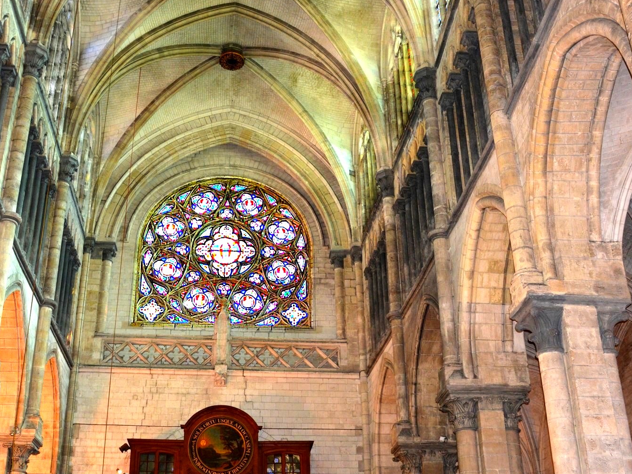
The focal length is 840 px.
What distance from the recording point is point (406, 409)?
17946 millimetres

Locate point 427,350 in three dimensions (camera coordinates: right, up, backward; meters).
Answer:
(2.35, -2.40, -17.70)

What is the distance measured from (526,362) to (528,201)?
3.77 meters

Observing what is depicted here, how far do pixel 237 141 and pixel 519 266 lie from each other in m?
17.8

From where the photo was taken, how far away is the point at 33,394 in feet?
55.6

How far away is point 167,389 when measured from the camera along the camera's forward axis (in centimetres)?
2316

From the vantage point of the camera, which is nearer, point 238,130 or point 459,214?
point 459,214

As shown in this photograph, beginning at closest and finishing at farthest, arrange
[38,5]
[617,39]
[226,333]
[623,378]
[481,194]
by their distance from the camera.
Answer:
1. [617,39]
2. [481,194]
3. [38,5]
4. [623,378]
5. [226,333]

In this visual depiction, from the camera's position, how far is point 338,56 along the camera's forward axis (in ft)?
72.7

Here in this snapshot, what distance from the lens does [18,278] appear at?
50.6ft

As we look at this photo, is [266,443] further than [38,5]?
Yes

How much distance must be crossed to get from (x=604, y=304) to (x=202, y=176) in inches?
734

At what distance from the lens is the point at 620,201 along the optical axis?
439 inches

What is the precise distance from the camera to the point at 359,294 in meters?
23.9

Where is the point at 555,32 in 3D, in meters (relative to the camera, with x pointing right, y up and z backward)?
(2.97, 2.54, -10.50)

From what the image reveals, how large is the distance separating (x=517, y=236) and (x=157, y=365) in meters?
14.7

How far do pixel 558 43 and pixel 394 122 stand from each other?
1013 centimetres

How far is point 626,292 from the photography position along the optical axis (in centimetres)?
1052

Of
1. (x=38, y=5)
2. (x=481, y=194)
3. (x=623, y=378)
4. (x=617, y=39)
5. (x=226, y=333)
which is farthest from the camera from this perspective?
(x=226, y=333)

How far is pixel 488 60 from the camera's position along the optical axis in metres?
12.9

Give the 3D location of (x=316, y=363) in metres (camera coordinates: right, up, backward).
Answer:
(0.03, -3.65, -24.13)

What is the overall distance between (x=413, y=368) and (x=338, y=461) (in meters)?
5.99

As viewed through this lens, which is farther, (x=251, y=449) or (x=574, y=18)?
(x=251, y=449)
